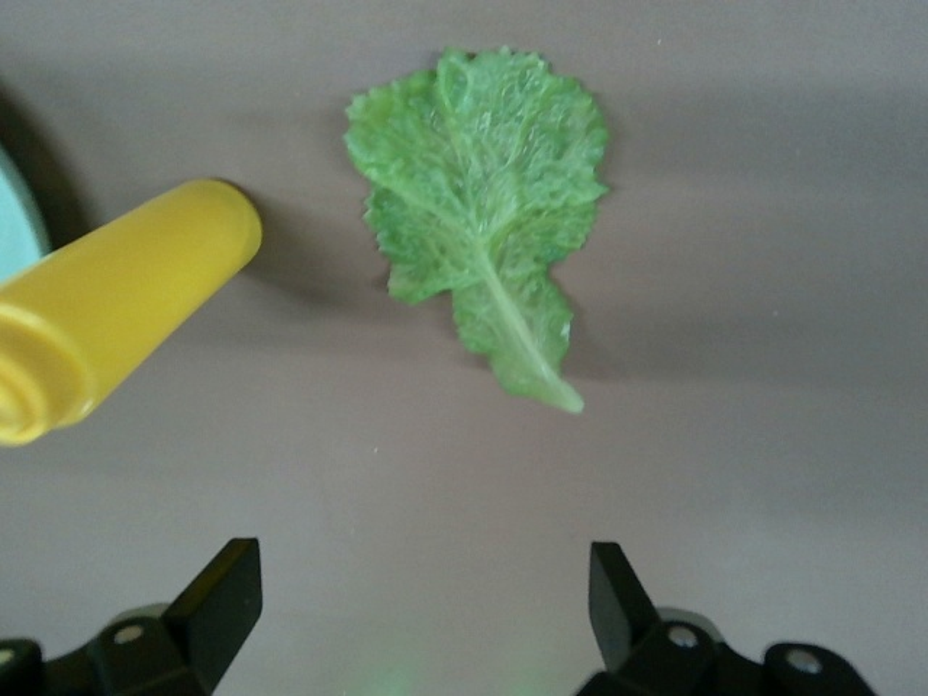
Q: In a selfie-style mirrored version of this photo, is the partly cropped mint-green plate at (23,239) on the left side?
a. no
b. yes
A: a
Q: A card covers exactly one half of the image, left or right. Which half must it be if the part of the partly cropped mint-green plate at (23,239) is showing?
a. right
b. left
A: a
